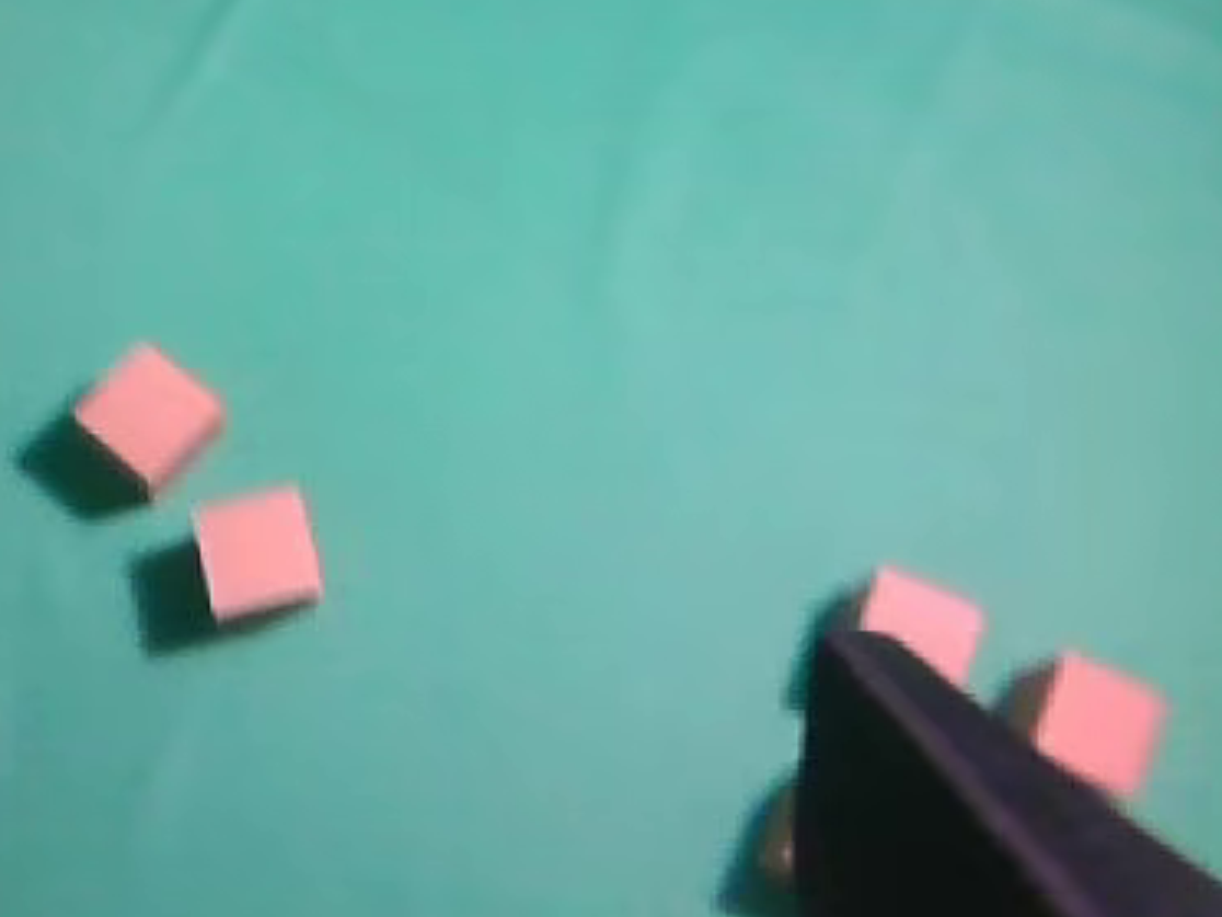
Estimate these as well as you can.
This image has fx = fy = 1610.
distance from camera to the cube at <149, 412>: 45 cm
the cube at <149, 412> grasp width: 3 cm
